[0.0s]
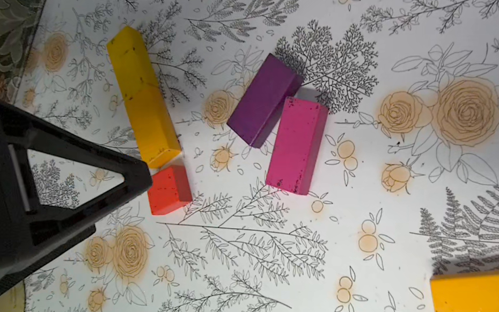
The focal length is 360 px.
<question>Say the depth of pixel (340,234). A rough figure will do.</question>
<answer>Approximately 237 millimeters.</answer>
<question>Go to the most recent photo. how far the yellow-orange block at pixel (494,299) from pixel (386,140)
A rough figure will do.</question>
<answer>Approximately 108 millimeters.</answer>
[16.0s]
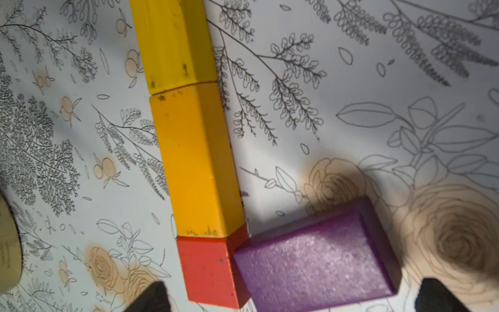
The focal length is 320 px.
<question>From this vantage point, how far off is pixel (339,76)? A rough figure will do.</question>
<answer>Approximately 109 millimeters.</answer>
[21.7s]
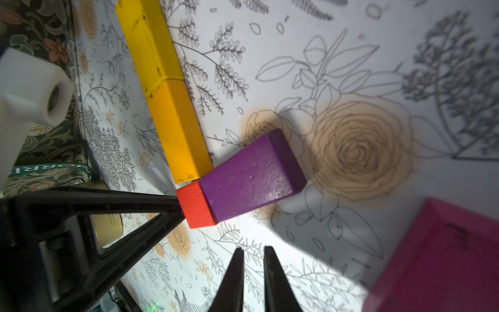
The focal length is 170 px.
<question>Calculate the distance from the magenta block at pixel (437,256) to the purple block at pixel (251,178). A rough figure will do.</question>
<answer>Approximately 75 millimeters.</answer>
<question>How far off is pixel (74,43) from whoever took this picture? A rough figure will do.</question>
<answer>Approximately 204 millimeters.</answer>
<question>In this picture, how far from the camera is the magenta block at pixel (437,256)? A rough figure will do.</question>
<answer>Approximately 64 millimeters.</answer>
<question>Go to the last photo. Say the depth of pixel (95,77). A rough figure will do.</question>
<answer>Approximately 195 millimeters.</answer>
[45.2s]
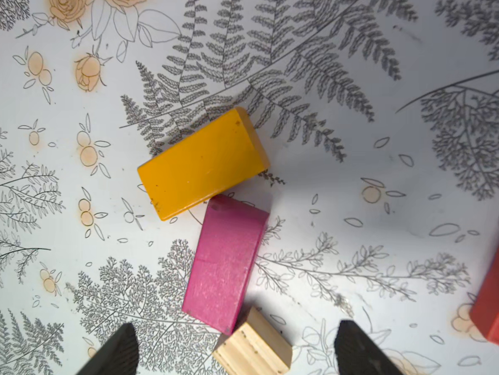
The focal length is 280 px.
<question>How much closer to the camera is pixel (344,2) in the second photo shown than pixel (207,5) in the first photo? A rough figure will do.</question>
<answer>224 millimeters.</answer>
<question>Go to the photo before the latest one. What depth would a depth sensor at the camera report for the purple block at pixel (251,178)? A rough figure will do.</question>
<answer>Approximately 85 millimeters.</answer>
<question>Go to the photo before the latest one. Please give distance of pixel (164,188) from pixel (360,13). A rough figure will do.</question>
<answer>Approximately 177 millimeters.</answer>
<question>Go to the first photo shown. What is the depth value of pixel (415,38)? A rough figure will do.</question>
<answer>Approximately 224 millimeters.</answer>
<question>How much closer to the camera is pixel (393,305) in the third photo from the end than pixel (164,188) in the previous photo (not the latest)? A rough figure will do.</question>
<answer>48 millimeters.</answer>
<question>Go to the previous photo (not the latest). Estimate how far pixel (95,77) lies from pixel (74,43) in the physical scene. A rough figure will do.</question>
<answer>Approximately 53 millimeters.</answer>
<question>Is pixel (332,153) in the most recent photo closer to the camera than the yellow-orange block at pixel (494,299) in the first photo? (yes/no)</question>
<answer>Yes.</answer>
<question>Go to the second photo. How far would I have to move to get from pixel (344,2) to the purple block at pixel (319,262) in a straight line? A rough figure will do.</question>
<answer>Approximately 86 millimeters.</answer>
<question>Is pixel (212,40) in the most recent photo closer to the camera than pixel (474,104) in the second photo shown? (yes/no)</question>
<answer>No.</answer>
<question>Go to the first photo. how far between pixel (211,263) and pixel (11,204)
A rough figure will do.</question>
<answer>Approximately 148 millimeters.</answer>
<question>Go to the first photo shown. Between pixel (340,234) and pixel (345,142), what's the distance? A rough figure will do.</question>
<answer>Approximately 60 millimeters.</answer>
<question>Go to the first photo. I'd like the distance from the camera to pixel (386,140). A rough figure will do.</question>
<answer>Approximately 227 millimeters.</answer>
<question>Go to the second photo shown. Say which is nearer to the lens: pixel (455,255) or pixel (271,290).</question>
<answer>Pixel (455,255).</answer>
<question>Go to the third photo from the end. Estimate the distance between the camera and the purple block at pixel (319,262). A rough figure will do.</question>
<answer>Approximately 115 millimeters.</answer>
